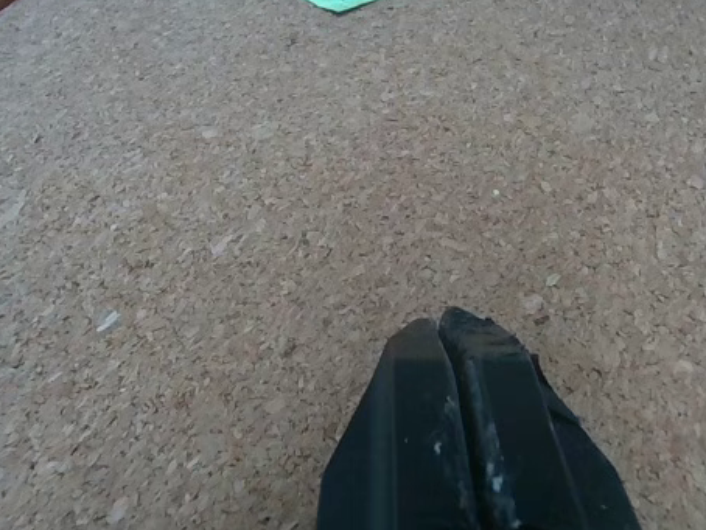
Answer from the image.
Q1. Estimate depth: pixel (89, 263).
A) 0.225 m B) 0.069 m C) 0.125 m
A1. C

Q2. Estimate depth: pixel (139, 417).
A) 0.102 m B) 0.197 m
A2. A

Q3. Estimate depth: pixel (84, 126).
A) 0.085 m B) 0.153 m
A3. B

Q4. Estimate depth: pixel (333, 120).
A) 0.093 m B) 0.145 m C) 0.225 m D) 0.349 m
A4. B

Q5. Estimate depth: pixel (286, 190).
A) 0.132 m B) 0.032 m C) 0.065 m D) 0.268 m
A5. A

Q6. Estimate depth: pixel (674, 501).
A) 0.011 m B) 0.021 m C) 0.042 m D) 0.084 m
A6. D

